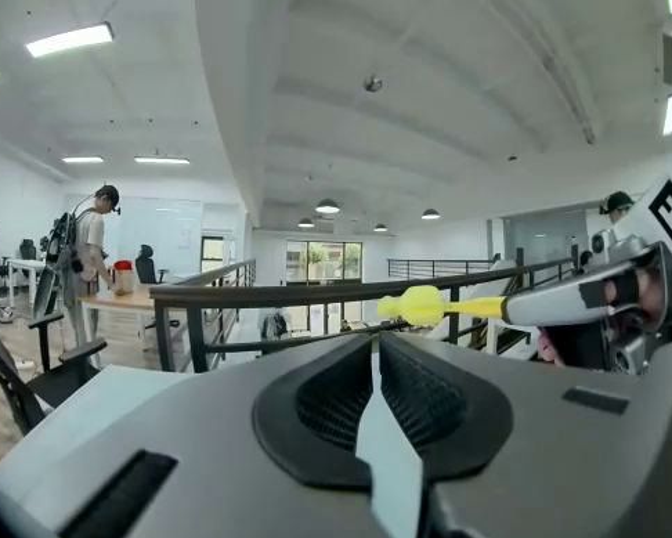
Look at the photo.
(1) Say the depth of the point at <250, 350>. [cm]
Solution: About 85.4 cm.
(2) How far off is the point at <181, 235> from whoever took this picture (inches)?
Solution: Its depth is about 168.9 in.
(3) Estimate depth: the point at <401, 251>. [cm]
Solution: The depth is 665.8 cm.
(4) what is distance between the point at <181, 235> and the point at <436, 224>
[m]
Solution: Just about 6.945 m.
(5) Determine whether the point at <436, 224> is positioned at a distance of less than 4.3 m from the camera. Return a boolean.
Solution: False
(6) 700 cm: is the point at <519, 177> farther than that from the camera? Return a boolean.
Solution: False
